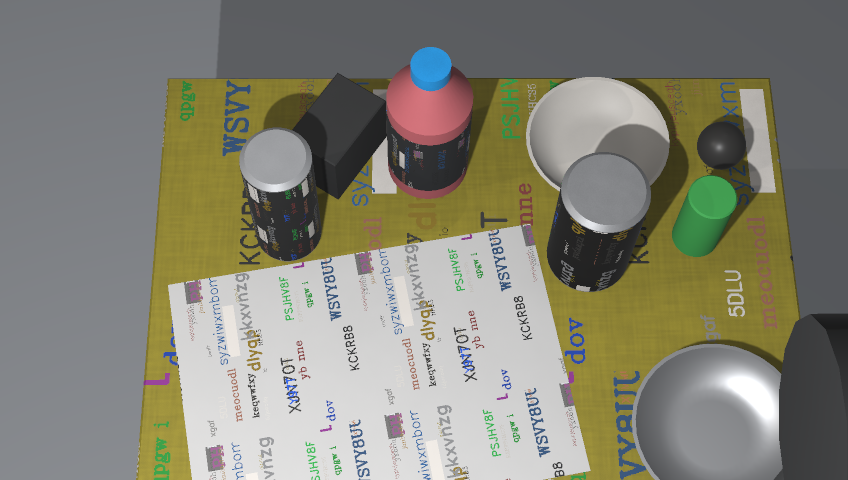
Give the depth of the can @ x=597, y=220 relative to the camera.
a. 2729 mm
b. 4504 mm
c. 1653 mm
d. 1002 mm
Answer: d. 1002 mm
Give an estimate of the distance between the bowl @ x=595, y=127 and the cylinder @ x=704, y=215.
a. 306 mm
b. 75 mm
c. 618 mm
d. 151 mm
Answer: d. 151 mm
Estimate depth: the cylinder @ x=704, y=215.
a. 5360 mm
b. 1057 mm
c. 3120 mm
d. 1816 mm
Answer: b. 1057 mm
